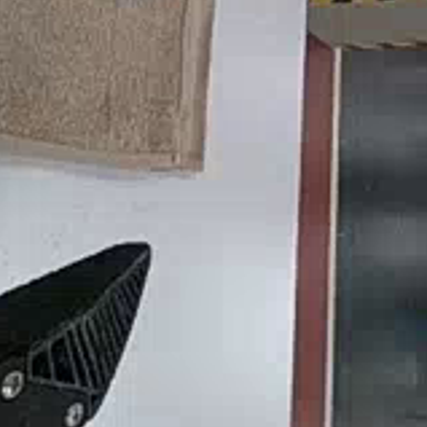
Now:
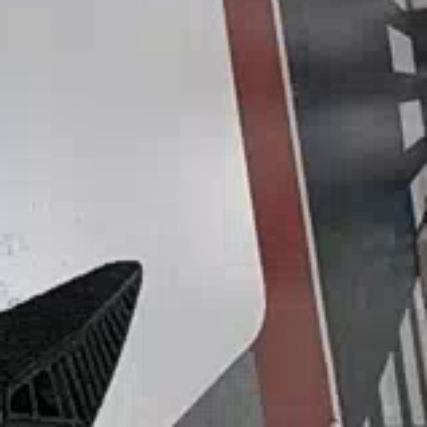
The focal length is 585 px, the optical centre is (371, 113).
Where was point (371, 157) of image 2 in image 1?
[406, 285]
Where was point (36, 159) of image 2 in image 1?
out of view
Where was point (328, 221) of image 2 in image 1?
[351, 369]
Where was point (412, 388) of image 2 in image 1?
out of view
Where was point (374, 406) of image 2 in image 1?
out of view
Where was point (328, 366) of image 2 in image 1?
out of view
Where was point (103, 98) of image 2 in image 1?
out of view
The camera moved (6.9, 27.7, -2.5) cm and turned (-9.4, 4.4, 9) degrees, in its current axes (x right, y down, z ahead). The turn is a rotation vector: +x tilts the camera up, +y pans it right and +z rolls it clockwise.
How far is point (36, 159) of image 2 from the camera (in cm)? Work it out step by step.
Same point in image 1: out of view, so can't triangulate
Estimated depth ≈ 34.7 cm
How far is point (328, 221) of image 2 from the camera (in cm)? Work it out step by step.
Same point in image 1: (351, 369)
Lens distortion: small
Corrected for the turn = (351, 369) rotated by (9.4, -4.4, -9) degrees = (339, 266)
Parallax in y = 266 − 221 = 45 px
Pixels from centre = 266 − 113 = 153 px
Depth = (focal length × move down − pixels from centre × move ahead) / parallax = (585 × 27.7 − 153 × (-2.5)) / 45 = (16204.5 − (-382.5)) / 45 = 16587 / 45 = 368.6 cm
